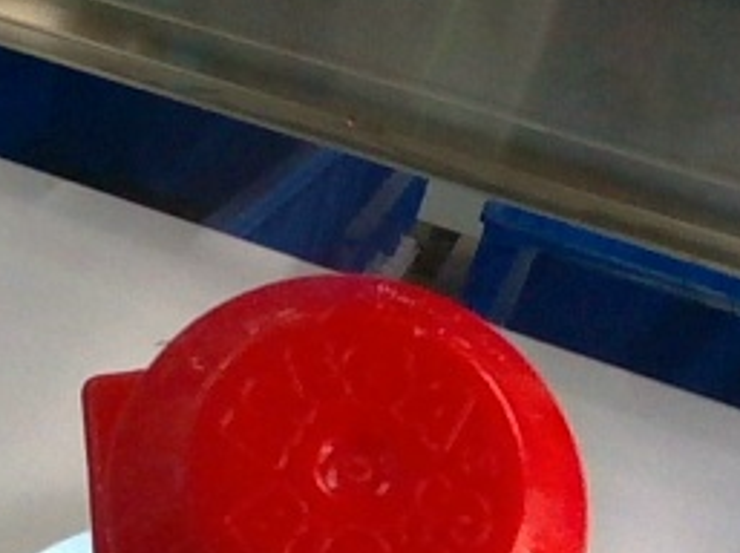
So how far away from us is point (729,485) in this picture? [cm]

48.6 centimetres

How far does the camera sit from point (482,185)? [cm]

47.8 centimetres

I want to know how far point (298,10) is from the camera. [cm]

45.8 centimetres

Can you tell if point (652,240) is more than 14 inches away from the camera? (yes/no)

yes

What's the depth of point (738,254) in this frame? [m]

0.461 metres

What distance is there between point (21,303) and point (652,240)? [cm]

25.8 centimetres

